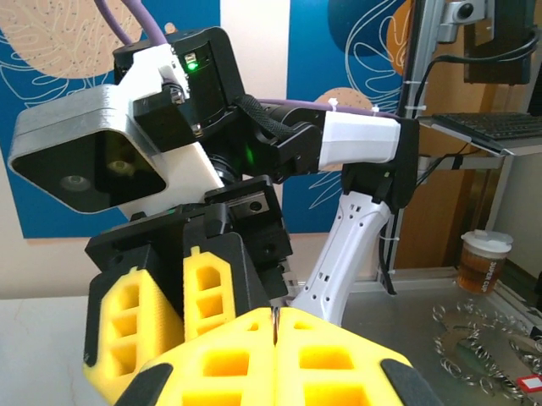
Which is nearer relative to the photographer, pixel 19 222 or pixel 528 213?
pixel 19 222

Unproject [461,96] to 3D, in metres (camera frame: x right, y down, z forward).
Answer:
(0.488, -0.273, 0.845)

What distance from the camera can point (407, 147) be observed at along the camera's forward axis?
42.5 centimetres

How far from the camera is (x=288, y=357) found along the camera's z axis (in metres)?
0.07

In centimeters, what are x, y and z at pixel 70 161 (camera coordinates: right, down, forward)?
(-7.0, -1.4, 11.5)

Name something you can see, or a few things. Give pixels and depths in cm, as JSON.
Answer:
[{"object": "keyboard", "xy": [500, 126], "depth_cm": 60.7}, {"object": "paper coffee cup", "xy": [484, 263], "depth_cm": 72.8}]

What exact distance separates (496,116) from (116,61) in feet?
2.44

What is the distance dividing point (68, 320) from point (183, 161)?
2.178 ft

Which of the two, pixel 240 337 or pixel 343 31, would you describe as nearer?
pixel 240 337

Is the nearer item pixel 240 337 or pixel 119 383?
pixel 240 337

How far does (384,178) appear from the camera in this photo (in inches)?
17.11

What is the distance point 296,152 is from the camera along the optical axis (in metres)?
0.26

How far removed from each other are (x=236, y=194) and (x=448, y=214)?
3.353ft

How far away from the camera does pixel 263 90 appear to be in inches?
24.98

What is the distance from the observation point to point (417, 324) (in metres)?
0.66

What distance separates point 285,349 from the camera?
68mm

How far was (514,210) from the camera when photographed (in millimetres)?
2239

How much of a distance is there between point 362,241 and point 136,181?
1.181ft
